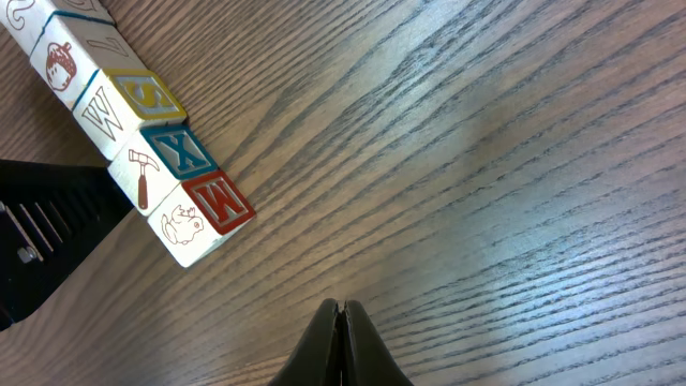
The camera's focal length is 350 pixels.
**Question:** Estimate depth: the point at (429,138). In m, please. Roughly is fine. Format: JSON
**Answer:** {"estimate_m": 0.14}

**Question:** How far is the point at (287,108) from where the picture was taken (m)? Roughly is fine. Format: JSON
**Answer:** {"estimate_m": 0.16}

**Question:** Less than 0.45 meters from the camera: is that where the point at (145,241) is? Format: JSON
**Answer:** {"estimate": true}

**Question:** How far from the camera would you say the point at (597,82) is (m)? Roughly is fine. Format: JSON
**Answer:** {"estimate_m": 0.12}

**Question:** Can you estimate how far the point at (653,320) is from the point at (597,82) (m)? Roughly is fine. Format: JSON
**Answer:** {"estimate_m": 0.09}

